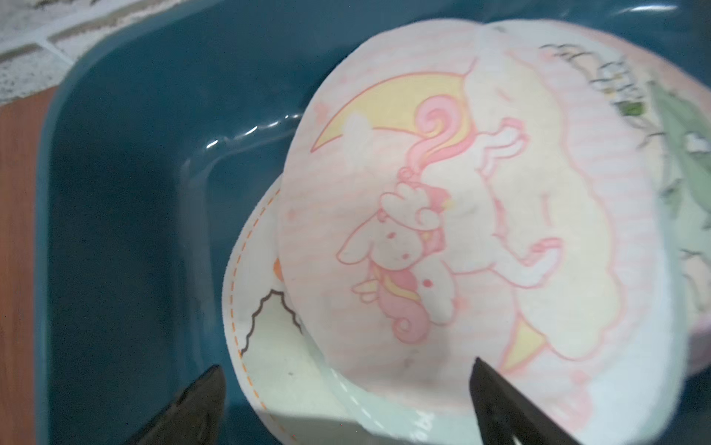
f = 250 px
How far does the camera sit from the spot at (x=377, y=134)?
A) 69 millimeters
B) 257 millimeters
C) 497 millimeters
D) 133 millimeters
D
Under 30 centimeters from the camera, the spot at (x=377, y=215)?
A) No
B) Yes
B
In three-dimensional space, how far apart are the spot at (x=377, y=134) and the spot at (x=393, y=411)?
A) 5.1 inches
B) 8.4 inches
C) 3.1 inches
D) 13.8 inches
A
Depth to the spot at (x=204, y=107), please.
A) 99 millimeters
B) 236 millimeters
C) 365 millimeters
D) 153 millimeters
D
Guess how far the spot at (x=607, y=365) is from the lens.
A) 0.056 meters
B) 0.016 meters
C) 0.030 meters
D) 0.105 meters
D
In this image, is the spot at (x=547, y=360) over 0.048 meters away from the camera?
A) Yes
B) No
A
